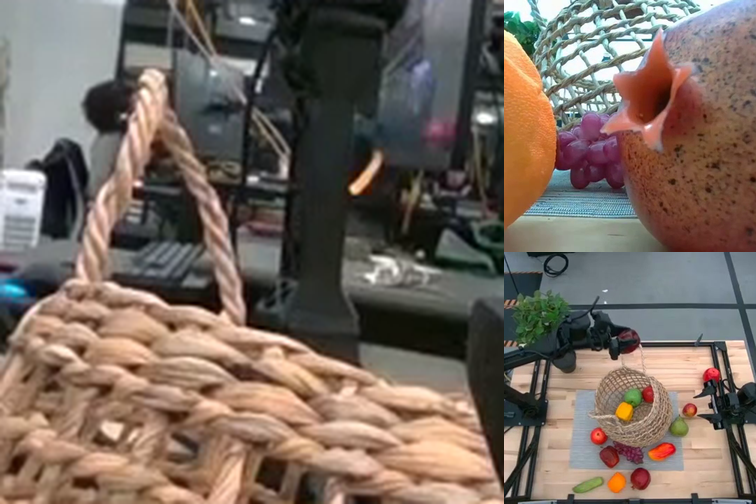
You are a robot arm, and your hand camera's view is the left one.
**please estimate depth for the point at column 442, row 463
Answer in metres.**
The depth is 0.229 m.

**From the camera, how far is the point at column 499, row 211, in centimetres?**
158.4 cm, roughly.

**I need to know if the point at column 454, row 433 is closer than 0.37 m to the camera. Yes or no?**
yes

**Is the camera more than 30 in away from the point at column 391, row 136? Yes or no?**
yes

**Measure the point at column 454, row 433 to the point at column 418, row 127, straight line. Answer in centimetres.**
About 97.5 cm.

